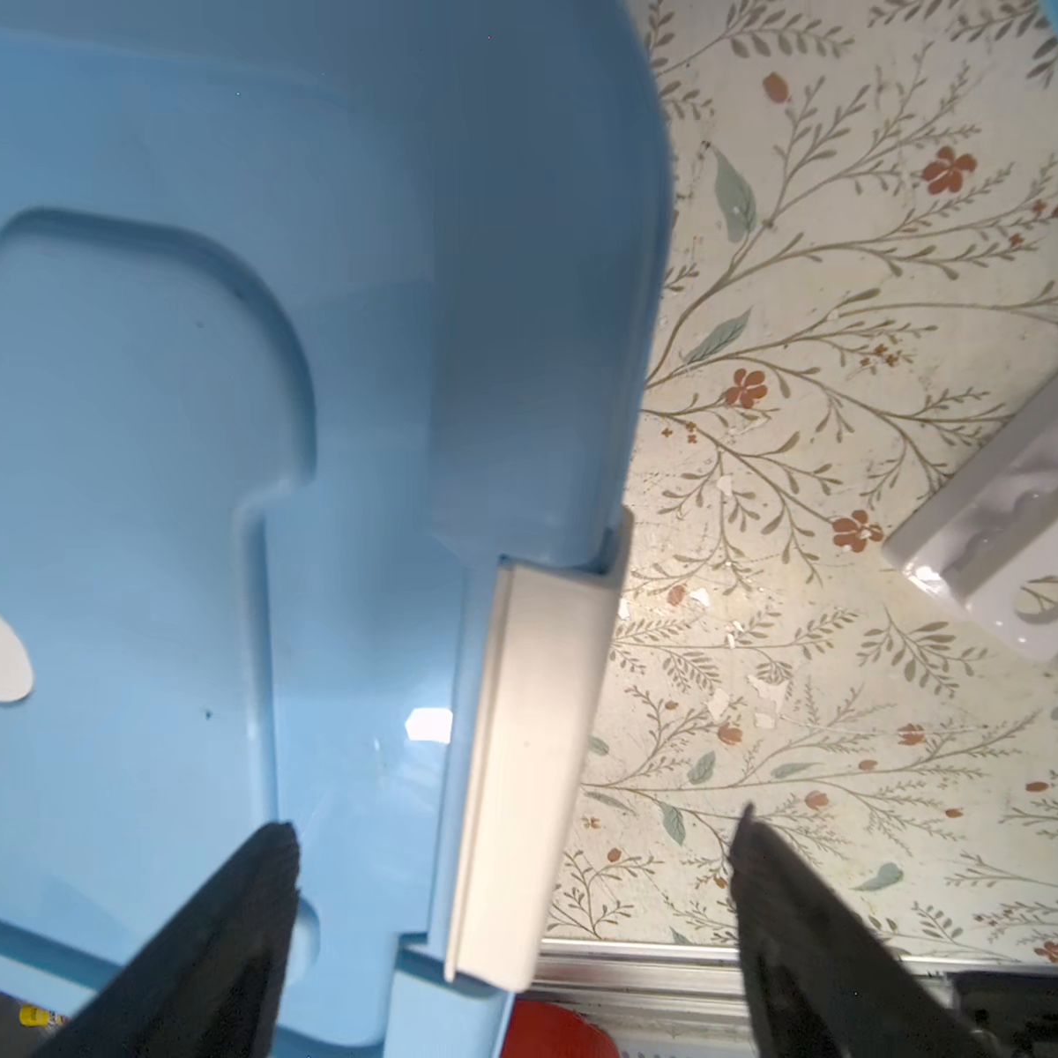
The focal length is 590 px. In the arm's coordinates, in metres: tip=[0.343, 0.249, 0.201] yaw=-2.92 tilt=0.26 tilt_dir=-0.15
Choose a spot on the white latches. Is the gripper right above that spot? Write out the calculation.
White latches: at (537, 733)
Where the gripper would land: (521, 804)
Gap right in the picture ≈ 0.003 m
Gap up in the picture ≈ 0.015 m
Picture right, in the arm's axes = (cos(yaw), sin(yaw)) = (cos(-2.92), sin(-2.92)) = (-0.976, -0.220)
Picture up, in the arm's axes = (-sin(yaw), cos(yaw)) = (0.220, -0.976)
Move = gap right · picture right + gap up · picture up = 0.003 · (-0.976, -0.220) + 0.015 · (0.220, -0.976) = (0.000, -0.015) m
New position = tip + move = (0.343, 0.249) + (0.000, -0.015) = (0.343, 0.234) m
Length of the move = √(0.000² + (-0.015)²) = 0.015 m
Lined up (within 0.02 m)? 0.015 < 0.02, so yes
